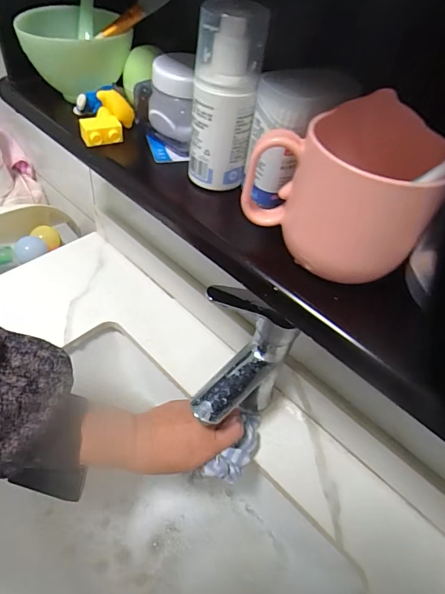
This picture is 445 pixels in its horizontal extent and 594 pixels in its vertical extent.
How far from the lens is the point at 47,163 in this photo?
802 mm

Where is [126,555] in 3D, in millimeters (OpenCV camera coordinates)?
(-118, 316, 461)

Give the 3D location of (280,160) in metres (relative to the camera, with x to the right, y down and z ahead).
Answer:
(0.039, -0.093, 0.273)

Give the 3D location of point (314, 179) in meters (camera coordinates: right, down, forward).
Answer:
(0.050, -0.064, 0.218)

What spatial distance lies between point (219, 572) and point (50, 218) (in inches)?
24.62

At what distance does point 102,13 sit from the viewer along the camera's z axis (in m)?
0.39

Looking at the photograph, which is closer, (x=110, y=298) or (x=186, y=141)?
(x=186, y=141)

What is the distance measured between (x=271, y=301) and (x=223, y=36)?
166 mm

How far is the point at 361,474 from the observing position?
46.6cm

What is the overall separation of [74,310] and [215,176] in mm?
350

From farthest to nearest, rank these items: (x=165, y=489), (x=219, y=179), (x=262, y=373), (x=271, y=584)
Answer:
1. (x=165, y=489)
2. (x=271, y=584)
3. (x=262, y=373)
4. (x=219, y=179)

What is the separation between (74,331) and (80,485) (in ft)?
0.74

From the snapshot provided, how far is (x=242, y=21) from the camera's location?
23.6cm

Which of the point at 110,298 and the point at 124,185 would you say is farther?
the point at 110,298

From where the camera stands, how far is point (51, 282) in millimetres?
599

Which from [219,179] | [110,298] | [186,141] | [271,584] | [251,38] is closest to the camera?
[251,38]

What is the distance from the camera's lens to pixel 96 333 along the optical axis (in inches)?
22.20

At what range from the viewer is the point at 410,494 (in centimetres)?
45.1

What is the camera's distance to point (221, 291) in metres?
0.39

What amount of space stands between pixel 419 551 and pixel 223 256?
399 mm

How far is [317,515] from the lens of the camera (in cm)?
42.5

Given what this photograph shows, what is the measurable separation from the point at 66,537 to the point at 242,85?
1.689ft

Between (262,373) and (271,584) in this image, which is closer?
(262,373)
